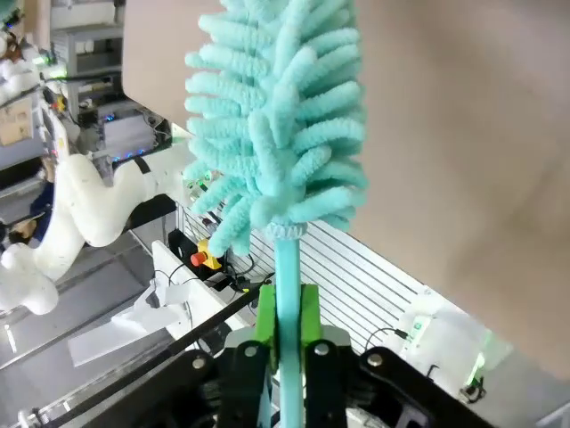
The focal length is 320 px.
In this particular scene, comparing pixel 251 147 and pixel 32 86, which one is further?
pixel 32 86

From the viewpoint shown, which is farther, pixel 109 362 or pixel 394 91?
pixel 109 362

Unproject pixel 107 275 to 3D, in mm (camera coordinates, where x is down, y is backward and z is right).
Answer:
(725, -3730, -2320)

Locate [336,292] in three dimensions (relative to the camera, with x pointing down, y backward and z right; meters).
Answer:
(0.172, -0.745, 0.122)

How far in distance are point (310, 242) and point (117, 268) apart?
12.827 feet

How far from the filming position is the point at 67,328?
9.859 ft

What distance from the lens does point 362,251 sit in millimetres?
651

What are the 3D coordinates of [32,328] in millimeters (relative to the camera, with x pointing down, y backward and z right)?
(1244, -2740, -2907)

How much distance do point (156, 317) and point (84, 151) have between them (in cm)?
172.8

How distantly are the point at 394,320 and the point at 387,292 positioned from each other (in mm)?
74

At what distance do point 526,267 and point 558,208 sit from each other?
8.7cm

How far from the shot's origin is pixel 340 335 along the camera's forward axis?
0.388ft

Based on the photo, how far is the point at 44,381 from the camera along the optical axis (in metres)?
2.408

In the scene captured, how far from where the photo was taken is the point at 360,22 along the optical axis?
0.342 meters

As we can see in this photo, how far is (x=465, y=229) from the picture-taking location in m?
0.360

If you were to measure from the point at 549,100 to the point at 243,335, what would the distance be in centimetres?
35.9

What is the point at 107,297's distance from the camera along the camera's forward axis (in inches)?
139.93

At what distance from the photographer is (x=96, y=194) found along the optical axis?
662 mm

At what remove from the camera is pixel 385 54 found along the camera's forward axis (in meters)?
0.342

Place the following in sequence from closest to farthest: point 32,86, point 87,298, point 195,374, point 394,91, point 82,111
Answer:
point 195,374 → point 394,91 → point 32,86 → point 82,111 → point 87,298

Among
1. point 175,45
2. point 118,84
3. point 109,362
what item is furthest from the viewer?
point 109,362

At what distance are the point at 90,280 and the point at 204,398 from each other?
4331 mm

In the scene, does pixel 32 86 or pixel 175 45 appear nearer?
pixel 175 45
